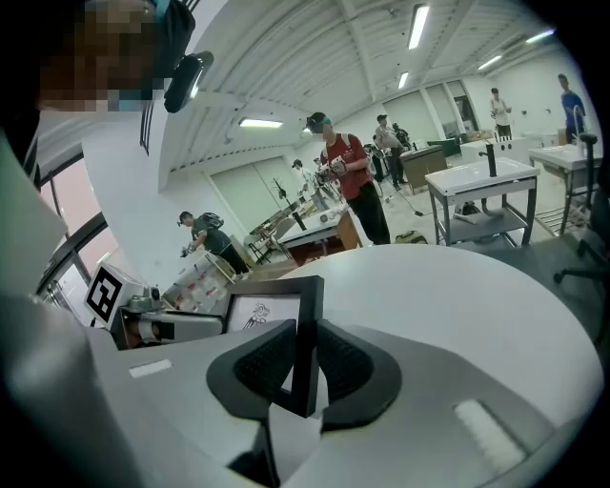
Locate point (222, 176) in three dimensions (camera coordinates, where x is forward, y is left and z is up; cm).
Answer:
(334.7, 222.5, 190.4)

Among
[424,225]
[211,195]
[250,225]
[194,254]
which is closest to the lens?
[424,225]

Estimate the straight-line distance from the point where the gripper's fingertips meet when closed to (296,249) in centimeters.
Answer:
139.7

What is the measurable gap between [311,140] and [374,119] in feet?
7.857

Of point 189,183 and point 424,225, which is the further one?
point 189,183

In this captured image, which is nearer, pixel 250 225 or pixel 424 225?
pixel 424 225

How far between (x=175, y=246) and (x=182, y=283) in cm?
84.8

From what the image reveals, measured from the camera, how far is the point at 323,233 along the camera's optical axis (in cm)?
109.7

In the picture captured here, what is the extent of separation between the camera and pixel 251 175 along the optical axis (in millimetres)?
4099

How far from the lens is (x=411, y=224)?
1.743 m

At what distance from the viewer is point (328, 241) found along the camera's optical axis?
1510 mm

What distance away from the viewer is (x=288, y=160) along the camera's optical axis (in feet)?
17.501

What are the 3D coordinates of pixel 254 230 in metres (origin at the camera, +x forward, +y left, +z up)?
(3.934, 1.448, 0.484)

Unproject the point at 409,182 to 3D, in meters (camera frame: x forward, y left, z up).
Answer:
(2.291, -2.021, 1.256)

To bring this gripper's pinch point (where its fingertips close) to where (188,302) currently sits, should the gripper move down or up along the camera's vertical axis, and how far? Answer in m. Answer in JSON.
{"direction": "down", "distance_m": 0.848}

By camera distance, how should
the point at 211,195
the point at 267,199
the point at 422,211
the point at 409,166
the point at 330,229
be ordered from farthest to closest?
the point at 267,199 → the point at 211,195 → the point at 409,166 → the point at 422,211 → the point at 330,229

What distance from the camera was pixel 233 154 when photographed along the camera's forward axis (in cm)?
347.7

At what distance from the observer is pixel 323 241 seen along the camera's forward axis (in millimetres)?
1397

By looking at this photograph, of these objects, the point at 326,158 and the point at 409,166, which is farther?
the point at 409,166

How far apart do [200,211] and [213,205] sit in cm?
34.2

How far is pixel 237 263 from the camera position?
8.186ft

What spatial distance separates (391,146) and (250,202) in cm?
395.3

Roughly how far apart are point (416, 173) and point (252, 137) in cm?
392.9

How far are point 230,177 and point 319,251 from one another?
3615 mm

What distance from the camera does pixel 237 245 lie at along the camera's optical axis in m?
3.330

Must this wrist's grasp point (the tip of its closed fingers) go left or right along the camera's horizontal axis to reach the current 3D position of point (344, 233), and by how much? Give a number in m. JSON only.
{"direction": "right", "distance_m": 0.321}

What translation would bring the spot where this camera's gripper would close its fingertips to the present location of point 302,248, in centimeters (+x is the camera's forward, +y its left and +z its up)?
(145.9, 1.9, 4.1)
